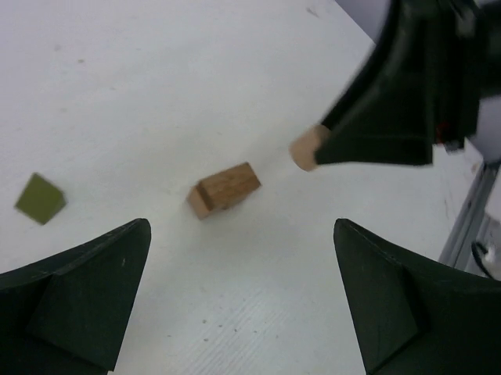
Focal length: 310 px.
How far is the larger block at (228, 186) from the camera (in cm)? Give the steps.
Physical size: about 7.4 cm
Endpoints: (192, 205), (254, 174)
Size in the image = sqrt((254 - 192)^2 + (205 - 174)^2) = 69 px
Depth = focal length * physical size / size in the image = 310 * 7.4 / 69 = 33.2 cm
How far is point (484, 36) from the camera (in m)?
0.17
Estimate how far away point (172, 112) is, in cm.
36.3
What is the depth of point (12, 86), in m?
0.30
